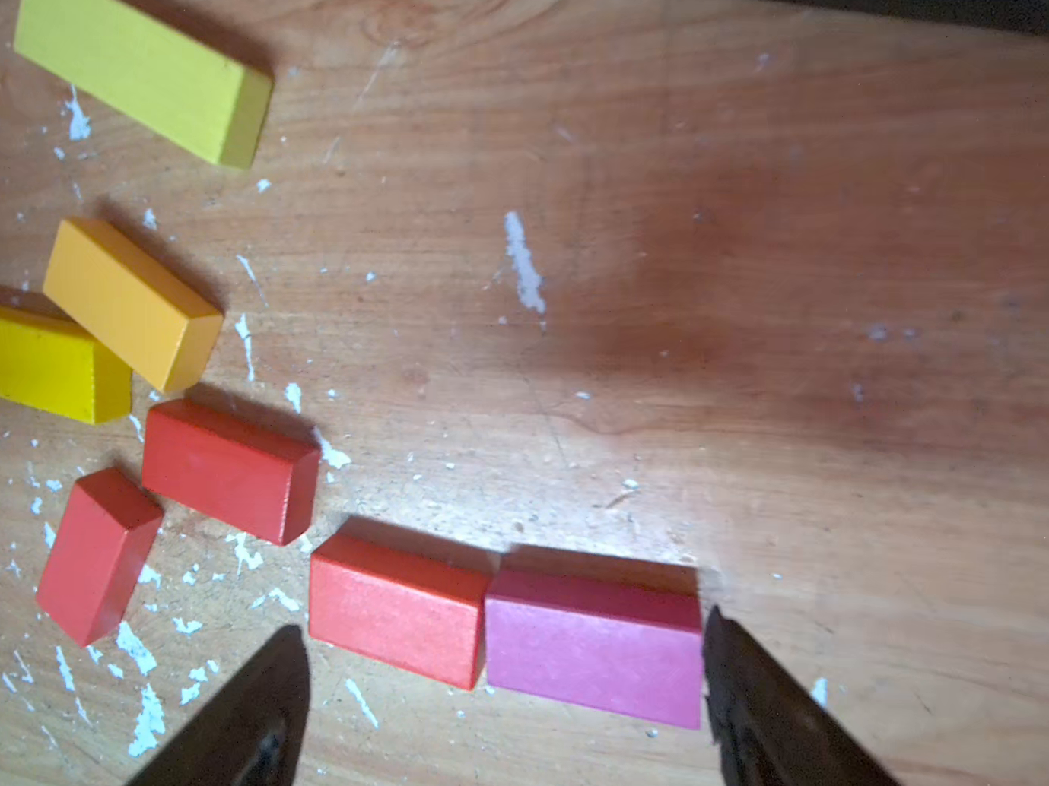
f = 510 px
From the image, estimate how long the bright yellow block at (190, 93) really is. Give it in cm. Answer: Roughly 8.9 centimetres.
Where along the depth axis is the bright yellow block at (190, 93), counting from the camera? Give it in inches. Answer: Roughly 6.1 inches.
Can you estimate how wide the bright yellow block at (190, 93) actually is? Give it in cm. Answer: Roughly 2.9 centimetres.
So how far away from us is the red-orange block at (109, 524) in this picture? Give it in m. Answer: Roughly 0.189 metres.
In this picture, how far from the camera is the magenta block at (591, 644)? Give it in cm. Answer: Roughly 14.2 centimetres.
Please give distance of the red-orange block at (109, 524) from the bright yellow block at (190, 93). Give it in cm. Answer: Roughly 14.5 centimetres.
